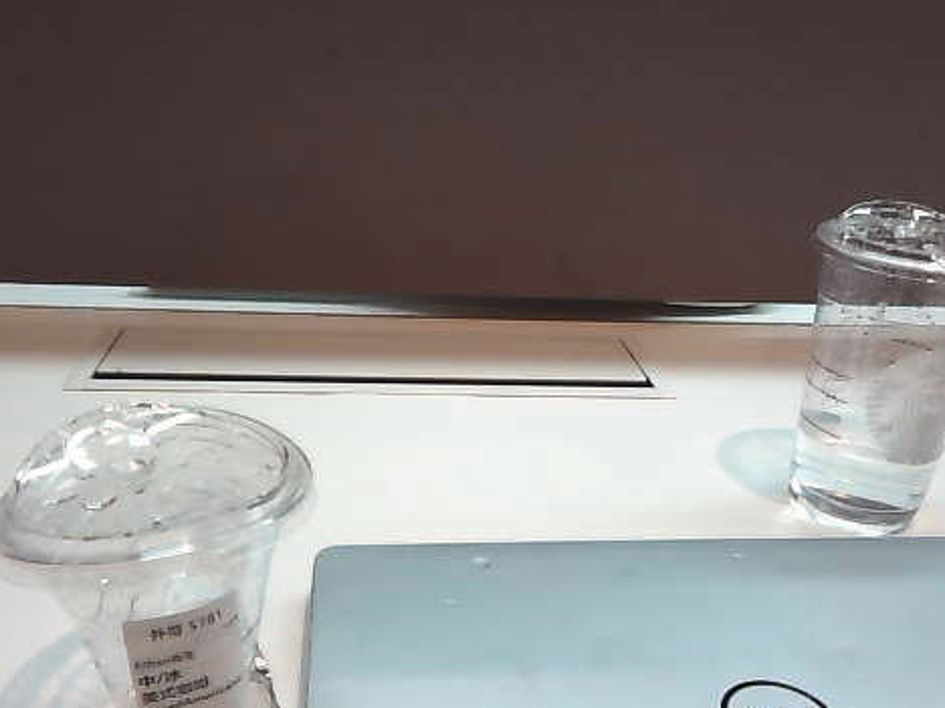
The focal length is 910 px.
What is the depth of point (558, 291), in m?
0.74
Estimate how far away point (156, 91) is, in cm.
63.4
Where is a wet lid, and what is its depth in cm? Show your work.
Pixel: (130, 483)
Endpoints: (11, 484), (307, 484)
Apparent size = 307 - 11 = 296 px
Actual size ~ 8.4 cm
Distance from the camera = focal length * actual size / apparent size = 910 * 8.4 / 296 = 25.8 cm
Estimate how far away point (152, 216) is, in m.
0.68
